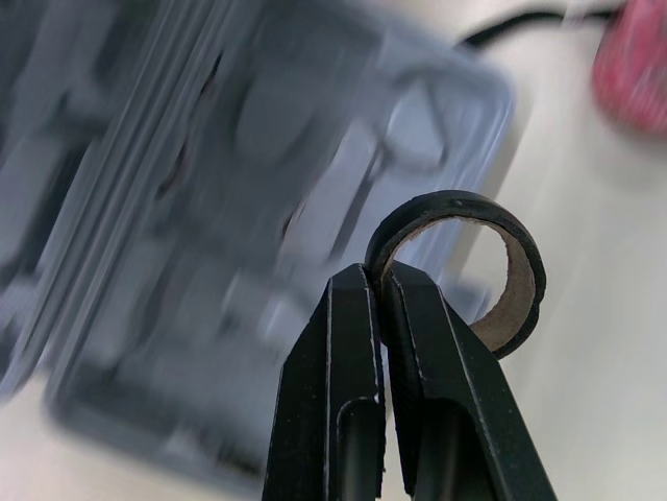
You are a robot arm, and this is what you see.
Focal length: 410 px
Question: which is deeper point [107, 188] or the dark tape roll at pixel [453, 199]
Answer: Point [107, 188].

Question: farther from camera: point [91, 382] than point [498, 405]? (Y/N)
Answer: Y.

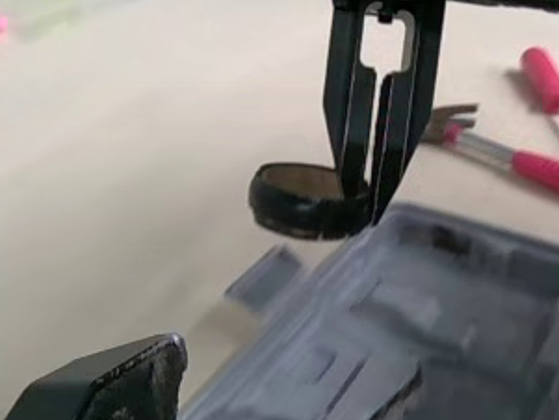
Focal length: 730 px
Question: which is deeper the pink screwdriver at pixel [558, 88] or the hammer at pixel [550, 177]
Answer: The pink screwdriver.

Question: farther from camera: point [554, 257] than point [452, 147]? (Y/N)
Answer: N.

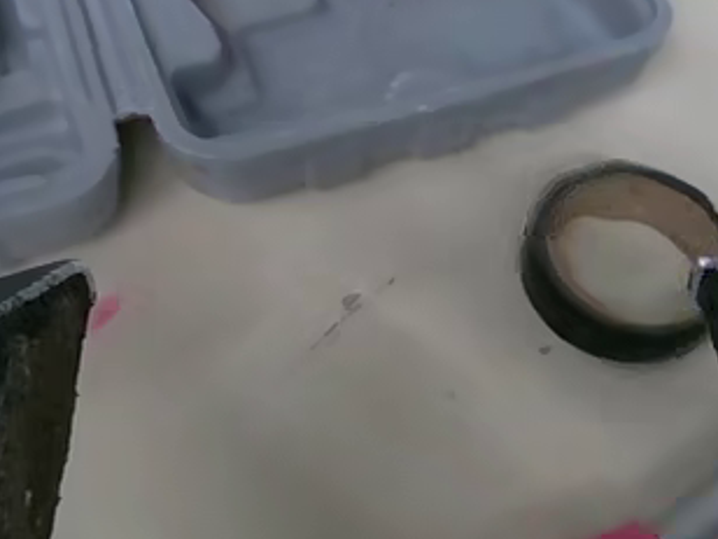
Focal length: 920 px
Question: farther from camera: point [483, 460] than the tape roll at pixel [630, 260]? (Y/N)
Answer: N.

